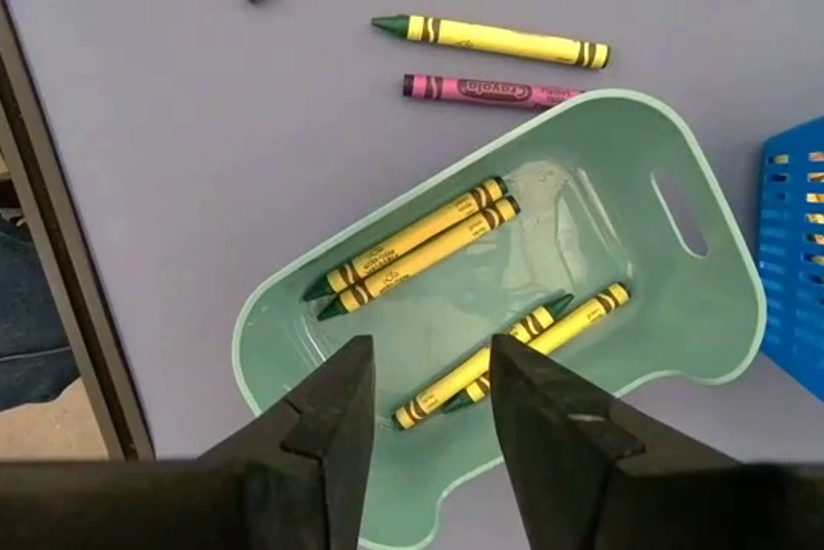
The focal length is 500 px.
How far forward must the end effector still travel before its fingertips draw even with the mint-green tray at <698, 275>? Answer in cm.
6.5 cm
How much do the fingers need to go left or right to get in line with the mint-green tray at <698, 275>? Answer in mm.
right 96 mm
